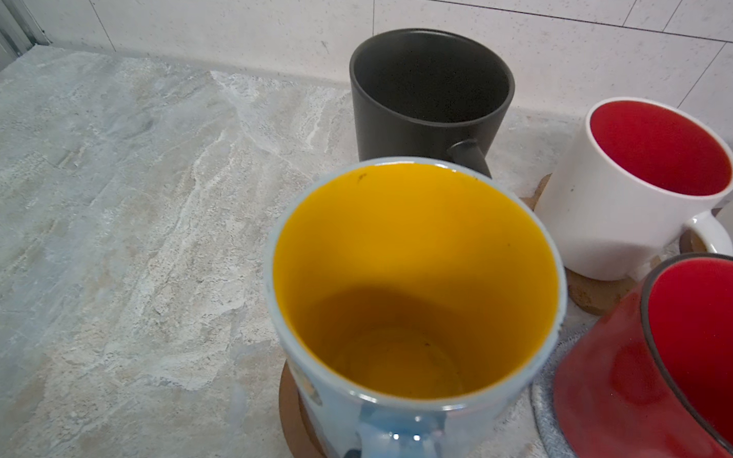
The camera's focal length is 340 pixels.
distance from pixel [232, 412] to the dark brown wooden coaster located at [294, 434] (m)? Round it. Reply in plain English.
The distance separating pixel [232, 412] and the dark brown wooden coaster located at [294, 434] is roughly 0.04 metres.

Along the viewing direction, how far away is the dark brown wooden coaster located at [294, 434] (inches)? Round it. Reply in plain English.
Along the camera's viewing axis, the dark brown wooden coaster located at [294, 434] is 7 inches out.

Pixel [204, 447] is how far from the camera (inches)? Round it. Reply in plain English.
The range from the camera to pixel [204, 447] is 7 inches.

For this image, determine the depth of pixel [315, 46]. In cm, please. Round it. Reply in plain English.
Pixel [315, 46] sits 41 centimetres from the camera.

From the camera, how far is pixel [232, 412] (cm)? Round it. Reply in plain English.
The z-distance from the camera to pixel [232, 412] is 19 centimetres.

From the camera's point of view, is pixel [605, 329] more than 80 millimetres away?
Yes.

